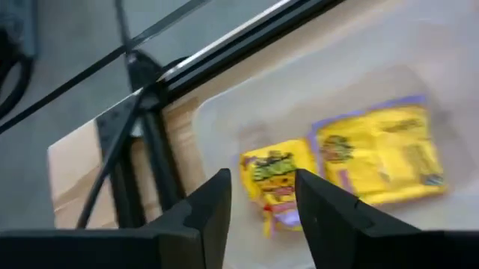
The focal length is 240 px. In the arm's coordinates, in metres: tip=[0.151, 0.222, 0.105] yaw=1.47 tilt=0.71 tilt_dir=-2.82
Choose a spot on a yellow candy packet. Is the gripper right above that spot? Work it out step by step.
Yellow candy packet: at (373, 148)
Where the gripper would land: (296, 193)
Error right in the picture: about 0.061 m
Error up in the picture: about 0.030 m
Picture right, in the arm's axes = (cos(yaw), sin(yaw)) = (cos(1.47), sin(1.47)) = (0.101, 0.995)
Picture up, in the arm's axes = (-sin(yaw), cos(yaw)) = (-0.995, 0.101)
Move = error right * picture right + error up * picture up = 0.061 * (0.101, 0.995) + 0.030 * (-0.995, 0.101) = (-0.024, 0.064) m
Target = tip + move = (0.151, 0.222) + (-0.024, 0.064) = (0.127, 0.286) m
Distance to move = sqrt((-0.024)^2 + 0.064^2) = 0.068 m
Lined up (within 0.02 m)? 0.068 >= 0.02, so no
